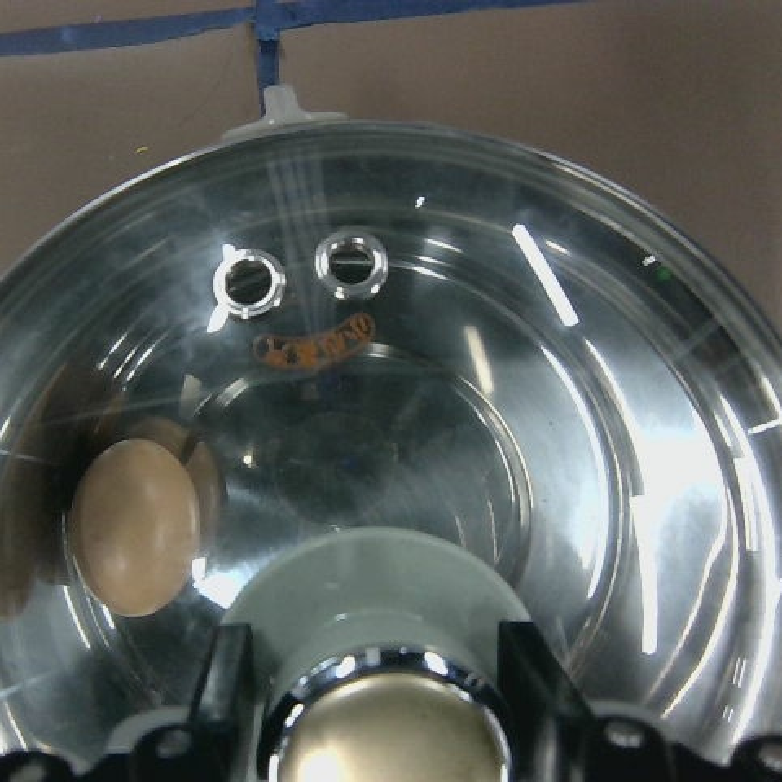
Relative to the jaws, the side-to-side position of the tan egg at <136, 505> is 6.9 centimeters left.
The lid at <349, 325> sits 12.1 centimeters from the gripper's fingertips.
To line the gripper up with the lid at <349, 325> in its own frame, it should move 0.1 centimeters left and 6.9 centimeters up.
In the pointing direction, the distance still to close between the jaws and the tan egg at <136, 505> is 8.4 centimeters.
